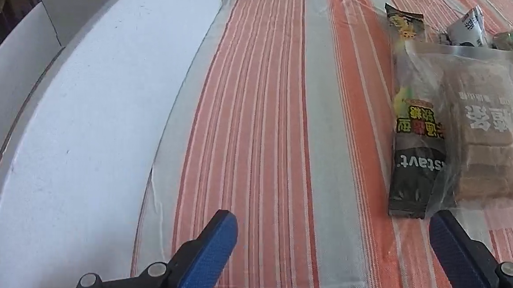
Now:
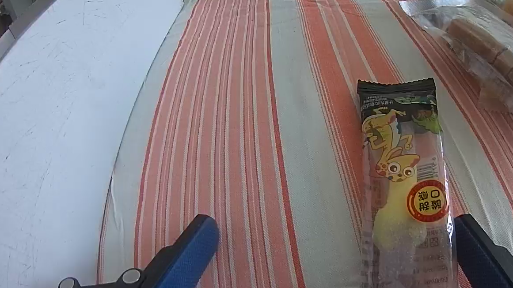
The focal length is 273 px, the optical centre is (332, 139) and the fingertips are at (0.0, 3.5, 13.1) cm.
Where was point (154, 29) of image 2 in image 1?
[195, 28]
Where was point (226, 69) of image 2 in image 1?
[263, 79]
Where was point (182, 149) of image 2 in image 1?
[222, 147]
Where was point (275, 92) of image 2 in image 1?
[306, 108]
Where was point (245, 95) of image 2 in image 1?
[280, 106]
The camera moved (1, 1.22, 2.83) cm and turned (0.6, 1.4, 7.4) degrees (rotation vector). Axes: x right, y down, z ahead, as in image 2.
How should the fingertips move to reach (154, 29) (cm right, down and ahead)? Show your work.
Match in image 1: (195, 28)
Lens distortion: too large to triangulate
Depth: about 18.7 cm
Right of the camera: about -15.5 cm
Down from the camera: about -9.6 cm
From the fingertips = (right, down, depth) - fingertips = (-15.5, -9.6, 18.7) - (0.0, 3.5, 13.1) = (-15.5, -13.1, 5.6) cm
Between the fingers? no
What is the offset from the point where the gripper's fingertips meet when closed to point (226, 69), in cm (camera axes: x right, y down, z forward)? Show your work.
Match in image 1: (263, 79)
Lens distortion: too large to triangulate
Depth: about 17.5 cm
Right of the camera: about -7.3 cm
Down from the camera: about -4.8 cm
From the fingertips = (right, down, depth) - fingertips = (-7.3, -4.8, 17.5) - (0.0, 3.5, 13.1) = (-7.3, -8.3, 4.4) cm
Between the fingers? no
